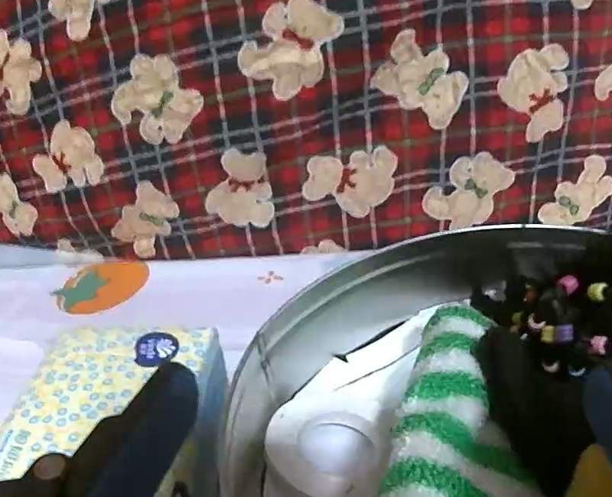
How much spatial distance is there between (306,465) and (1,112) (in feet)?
1.240

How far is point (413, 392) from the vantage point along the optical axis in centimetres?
17.6

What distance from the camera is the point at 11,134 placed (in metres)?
0.353

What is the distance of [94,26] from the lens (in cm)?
30.5

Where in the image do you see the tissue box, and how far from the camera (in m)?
(113, 399), 0.181 m

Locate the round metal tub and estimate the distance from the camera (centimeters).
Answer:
(281,323), 20.9 centimeters

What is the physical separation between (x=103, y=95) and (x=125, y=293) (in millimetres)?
161

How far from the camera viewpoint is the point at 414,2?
283mm

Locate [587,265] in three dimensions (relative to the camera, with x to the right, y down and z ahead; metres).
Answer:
(0.112, 0.008, 0.164)

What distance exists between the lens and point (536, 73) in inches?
12.04

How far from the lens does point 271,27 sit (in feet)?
0.984

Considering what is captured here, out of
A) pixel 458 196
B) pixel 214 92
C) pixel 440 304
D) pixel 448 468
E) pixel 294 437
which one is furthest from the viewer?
pixel 458 196

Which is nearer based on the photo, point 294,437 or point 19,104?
point 294,437

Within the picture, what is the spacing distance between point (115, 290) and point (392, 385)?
0.257 metres

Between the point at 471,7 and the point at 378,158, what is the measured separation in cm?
13.7

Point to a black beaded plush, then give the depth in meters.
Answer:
(564, 323), 0.160 meters

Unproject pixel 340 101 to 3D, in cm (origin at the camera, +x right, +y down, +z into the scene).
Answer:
(2.3, -10.7, 32.8)

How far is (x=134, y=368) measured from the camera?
200 millimetres

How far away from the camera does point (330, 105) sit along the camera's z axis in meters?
0.330

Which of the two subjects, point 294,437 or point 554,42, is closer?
point 294,437
